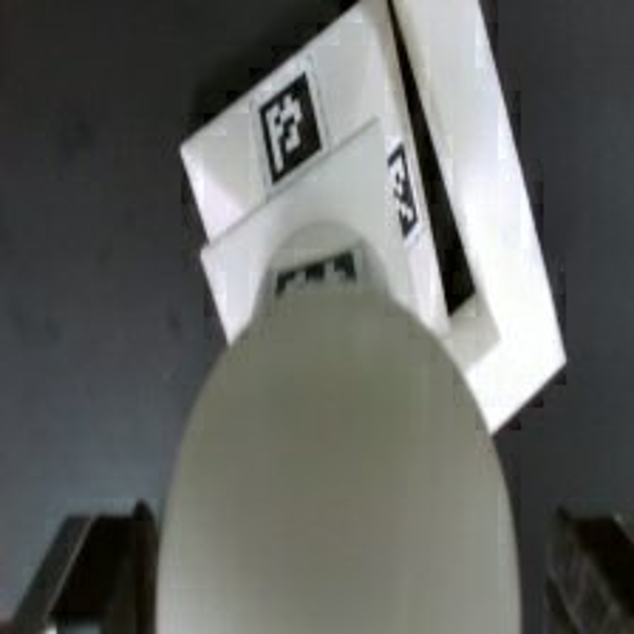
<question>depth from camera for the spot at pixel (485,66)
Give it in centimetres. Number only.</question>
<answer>15.0</answer>
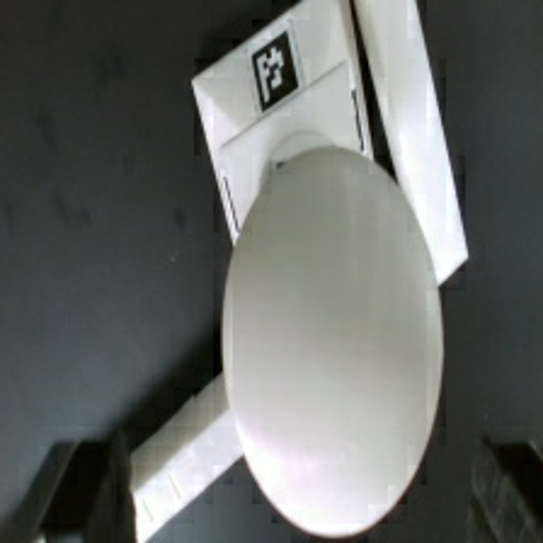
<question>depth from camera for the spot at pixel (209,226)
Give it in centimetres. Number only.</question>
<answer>23.1</answer>
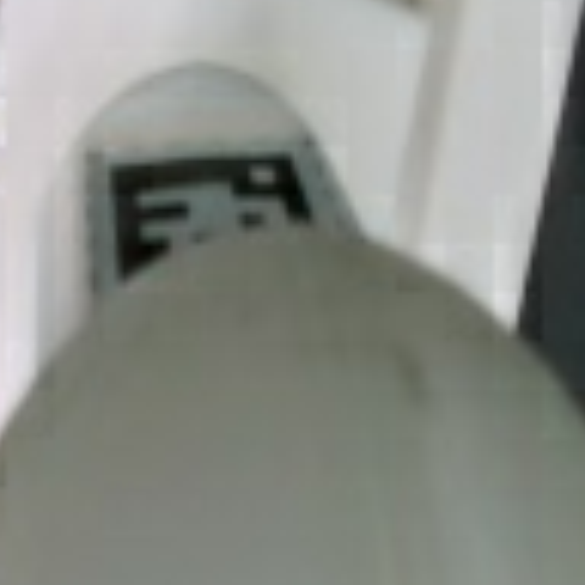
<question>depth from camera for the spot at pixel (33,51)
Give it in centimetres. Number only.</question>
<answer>12.4</answer>
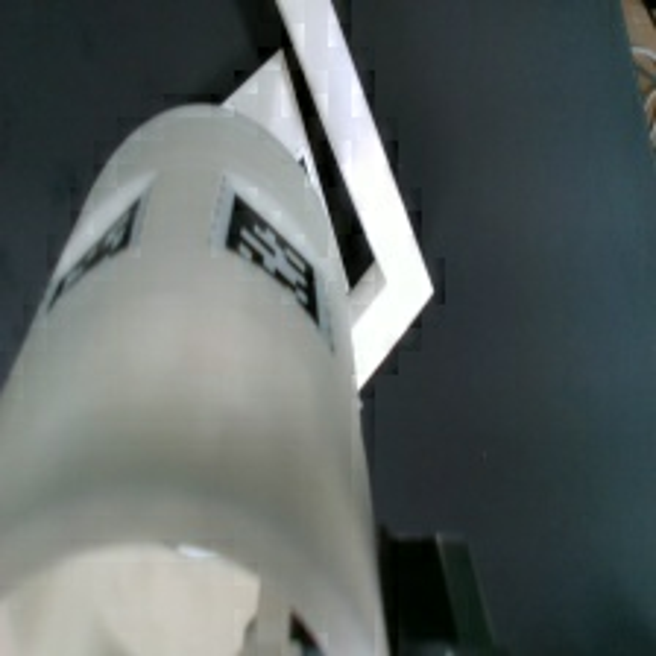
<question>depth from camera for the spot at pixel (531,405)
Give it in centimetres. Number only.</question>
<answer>31.4</answer>
